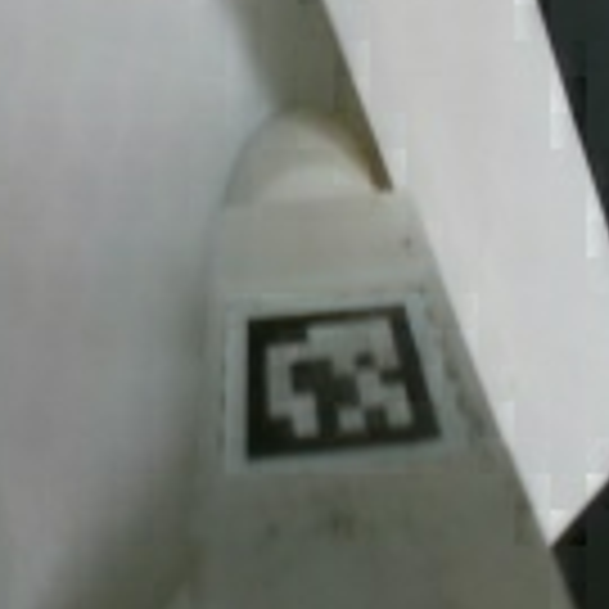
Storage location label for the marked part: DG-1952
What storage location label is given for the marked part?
The storage location label is DG-1952.
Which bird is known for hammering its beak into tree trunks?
The woodpecker.
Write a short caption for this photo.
A blurry close-up of a pale, scuffed part bearing a square black-and-white marker.
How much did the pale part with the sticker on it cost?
Can't tell from the photo.
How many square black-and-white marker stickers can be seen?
There is one square black-and-white marker sticker.
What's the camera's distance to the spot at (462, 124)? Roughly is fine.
114 mm
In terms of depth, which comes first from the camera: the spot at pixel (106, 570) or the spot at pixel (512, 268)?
the spot at pixel (512, 268)
